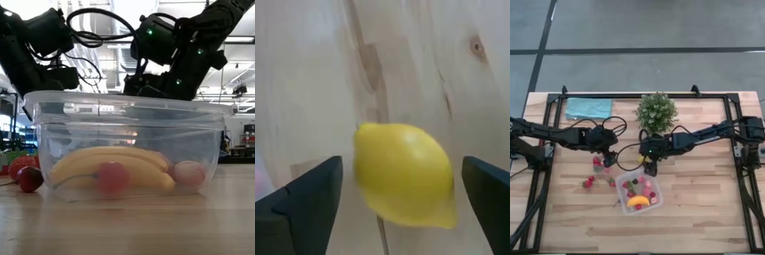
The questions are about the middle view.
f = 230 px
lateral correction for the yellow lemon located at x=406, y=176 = Left: 0.3 cm.
